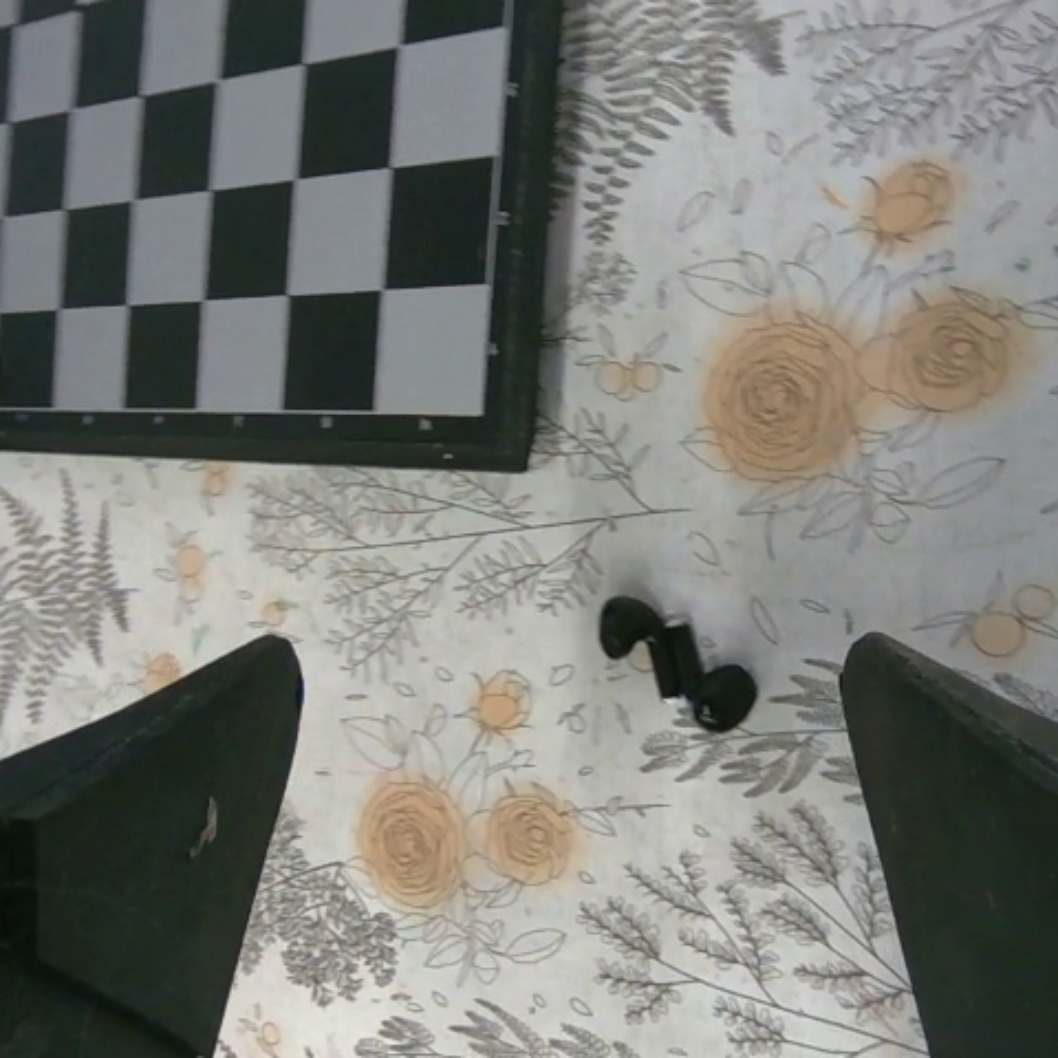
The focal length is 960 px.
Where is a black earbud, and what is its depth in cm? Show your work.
Position in the image: (719, 693)
Endpoints: (605, 608), (746, 714)
Size in pixels = sqrt((746 - 605)^2 + (714 - 608)^2) = 176 px
Real size ≈ 4.5 cm
Distance = focal length * real size / size in pixels = 960 * 4.5 / 176 = 24.5 cm
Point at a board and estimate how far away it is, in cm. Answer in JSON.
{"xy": [212, 188], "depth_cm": 30.5}
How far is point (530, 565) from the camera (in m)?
0.276
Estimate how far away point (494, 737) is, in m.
0.280
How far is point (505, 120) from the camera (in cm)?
25.8
